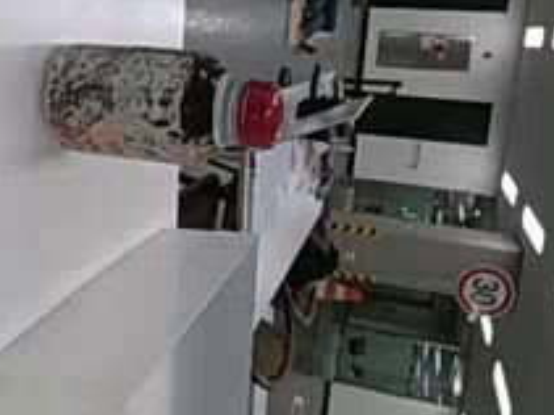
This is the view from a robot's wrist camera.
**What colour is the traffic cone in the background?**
Orange-red

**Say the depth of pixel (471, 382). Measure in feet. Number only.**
37.6

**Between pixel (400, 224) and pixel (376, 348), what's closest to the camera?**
pixel (400, 224)

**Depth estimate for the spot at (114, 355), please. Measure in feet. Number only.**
1.0

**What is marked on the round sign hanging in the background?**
It shows the number 30 in black on white, inside a red ring.

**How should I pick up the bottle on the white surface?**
Grip it firmly around its body

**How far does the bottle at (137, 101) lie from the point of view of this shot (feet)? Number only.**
0.9

